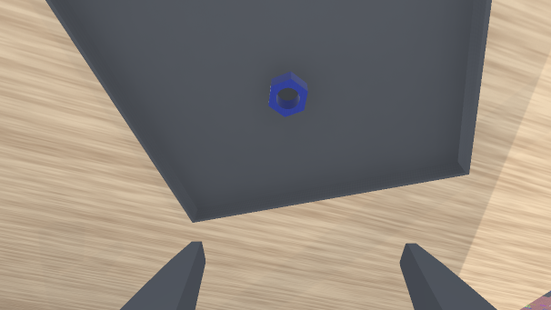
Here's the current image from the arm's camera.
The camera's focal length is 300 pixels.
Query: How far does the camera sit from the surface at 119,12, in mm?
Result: 193 mm.
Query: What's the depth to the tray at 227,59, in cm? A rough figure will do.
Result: 21 cm.
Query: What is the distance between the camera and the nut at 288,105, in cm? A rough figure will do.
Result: 22 cm.
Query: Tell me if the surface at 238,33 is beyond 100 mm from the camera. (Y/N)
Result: Y.
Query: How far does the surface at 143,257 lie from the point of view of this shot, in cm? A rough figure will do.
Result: 36 cm.
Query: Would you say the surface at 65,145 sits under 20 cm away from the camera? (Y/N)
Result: N.
